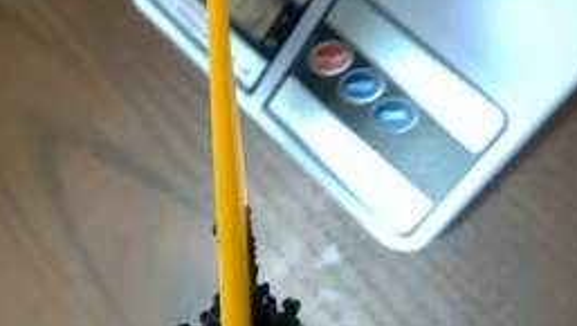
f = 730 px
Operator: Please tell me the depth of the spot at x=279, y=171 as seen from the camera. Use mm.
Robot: 278 millimetres
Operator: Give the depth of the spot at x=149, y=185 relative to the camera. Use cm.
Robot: 30.6 centimetres
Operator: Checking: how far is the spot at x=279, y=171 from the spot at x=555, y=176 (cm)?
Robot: 9.6 centimetres
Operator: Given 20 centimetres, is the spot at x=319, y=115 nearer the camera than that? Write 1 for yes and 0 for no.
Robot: 0
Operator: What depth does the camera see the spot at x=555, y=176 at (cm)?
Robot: 23.4 centimetres
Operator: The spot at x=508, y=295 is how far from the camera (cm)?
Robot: 24.6 centimetres
